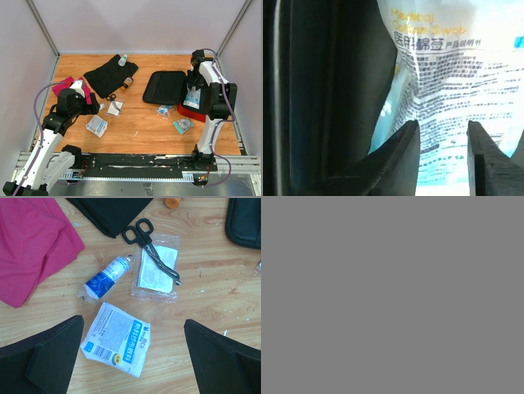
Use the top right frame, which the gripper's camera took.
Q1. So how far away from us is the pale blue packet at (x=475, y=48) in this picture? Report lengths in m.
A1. 0.155

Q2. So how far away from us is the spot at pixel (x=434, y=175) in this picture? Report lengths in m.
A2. 0.203

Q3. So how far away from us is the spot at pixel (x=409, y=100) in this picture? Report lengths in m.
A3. 0.166

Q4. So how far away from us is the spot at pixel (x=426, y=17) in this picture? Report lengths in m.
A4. 0.143

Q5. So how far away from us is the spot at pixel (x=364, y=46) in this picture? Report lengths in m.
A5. 0.178

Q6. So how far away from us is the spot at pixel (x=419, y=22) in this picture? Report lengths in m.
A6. 0.144

